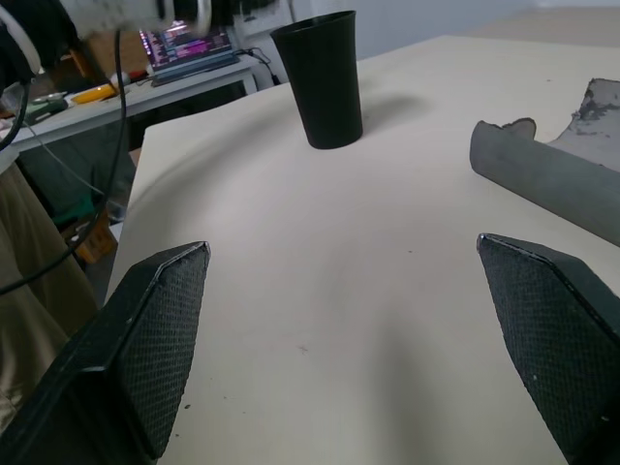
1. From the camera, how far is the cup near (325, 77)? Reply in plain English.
Estimated at 36.8 cm.
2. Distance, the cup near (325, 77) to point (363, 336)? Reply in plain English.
Approximately 26.6 cm.
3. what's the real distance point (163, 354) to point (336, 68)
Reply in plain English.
Just about 35.1 cm.
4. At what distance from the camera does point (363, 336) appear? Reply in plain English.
About 19.7 cm from the camera.
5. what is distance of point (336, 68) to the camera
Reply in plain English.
36.7 cm, roughly.
